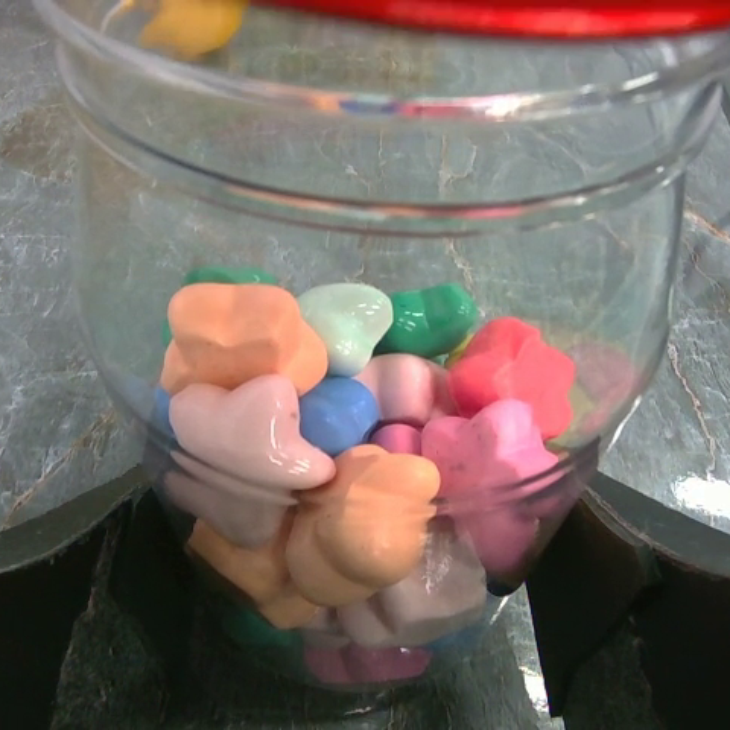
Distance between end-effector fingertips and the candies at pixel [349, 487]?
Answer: Roughly 2.9 in.
